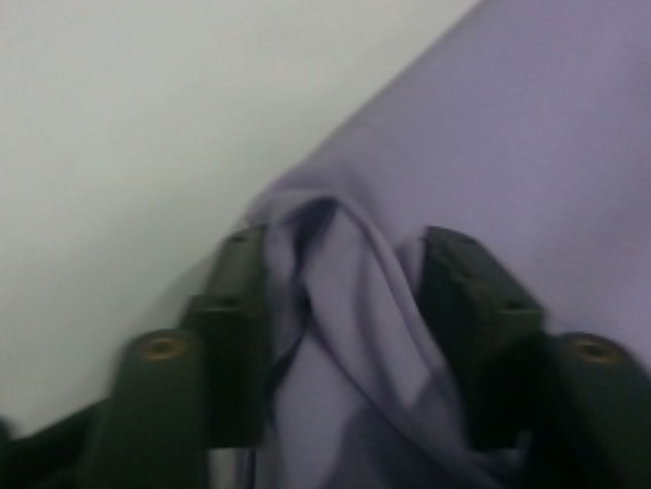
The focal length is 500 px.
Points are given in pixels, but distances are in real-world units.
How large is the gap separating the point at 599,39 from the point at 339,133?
78 millimetres

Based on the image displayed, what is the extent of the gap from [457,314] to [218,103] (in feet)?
0.28

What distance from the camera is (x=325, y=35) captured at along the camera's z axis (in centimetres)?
14.4

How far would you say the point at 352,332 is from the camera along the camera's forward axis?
3.52 inches

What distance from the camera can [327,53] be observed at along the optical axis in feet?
0.46

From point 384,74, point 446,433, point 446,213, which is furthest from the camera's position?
point 384,74

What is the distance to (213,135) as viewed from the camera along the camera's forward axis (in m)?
0.13

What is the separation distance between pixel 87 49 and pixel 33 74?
16mm

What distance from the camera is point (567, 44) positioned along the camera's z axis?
0.13m

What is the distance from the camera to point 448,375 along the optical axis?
0.280ft

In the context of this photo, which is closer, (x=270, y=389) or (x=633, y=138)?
(x=270, y=389)

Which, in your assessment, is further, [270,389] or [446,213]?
[446,213]

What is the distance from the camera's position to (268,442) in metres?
0.08

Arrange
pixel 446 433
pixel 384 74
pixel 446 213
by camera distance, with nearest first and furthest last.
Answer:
pixel 446 433
pixel 446 213
pixel 384 74

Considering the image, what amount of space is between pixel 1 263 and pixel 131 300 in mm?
31

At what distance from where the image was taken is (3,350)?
9.8 cm

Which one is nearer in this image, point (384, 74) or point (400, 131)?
point (400, 131)

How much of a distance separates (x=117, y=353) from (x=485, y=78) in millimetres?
107

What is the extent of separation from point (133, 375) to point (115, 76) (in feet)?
0.32

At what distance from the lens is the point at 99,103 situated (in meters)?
0.13

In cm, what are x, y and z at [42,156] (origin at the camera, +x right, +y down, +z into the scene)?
(-6.9, -2.2, 11.8)

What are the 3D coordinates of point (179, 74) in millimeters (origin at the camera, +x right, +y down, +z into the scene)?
(-40, -46, 133)

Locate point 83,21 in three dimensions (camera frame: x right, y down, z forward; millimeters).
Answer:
(-69, -63, 138)
